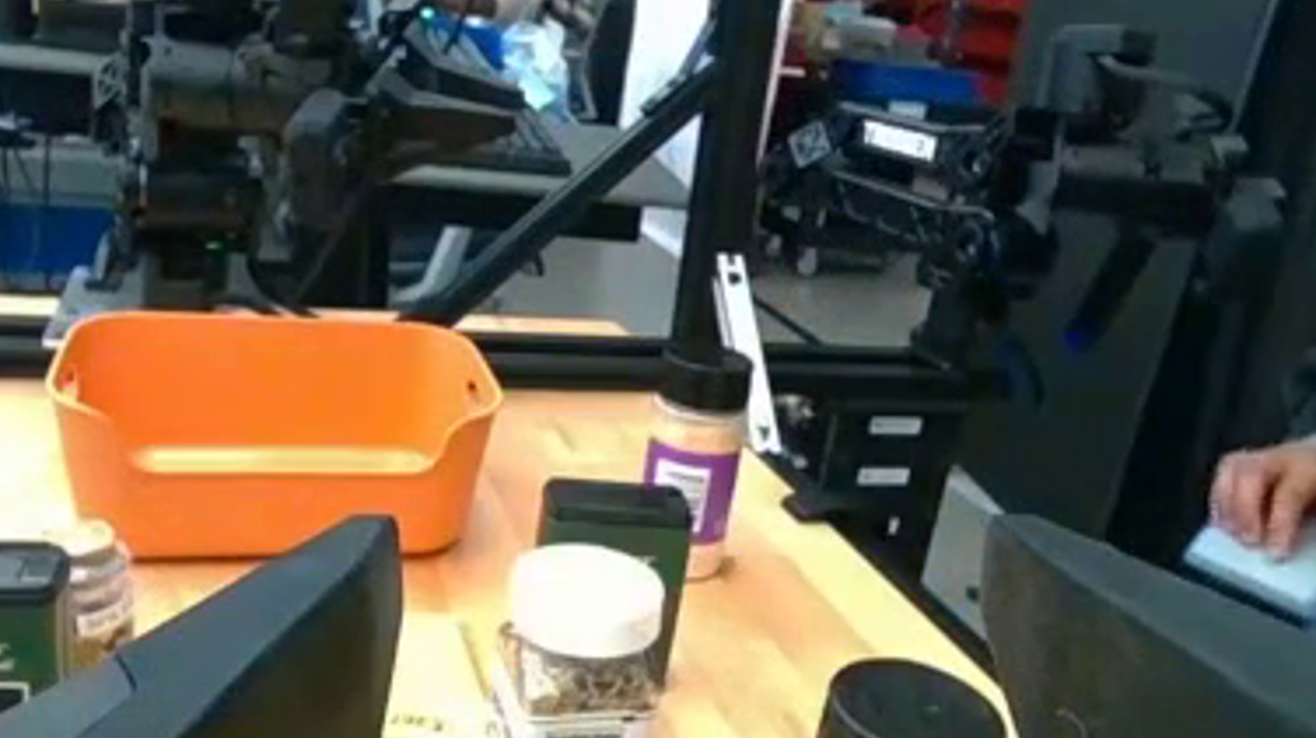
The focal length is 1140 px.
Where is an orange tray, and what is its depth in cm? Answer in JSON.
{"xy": [260, 428], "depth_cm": 64.1}
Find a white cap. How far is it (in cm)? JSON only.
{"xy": [586, 589], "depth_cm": 32.0}
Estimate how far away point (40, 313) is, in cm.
79.8
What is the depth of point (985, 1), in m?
3.793
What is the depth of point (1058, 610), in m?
0.094
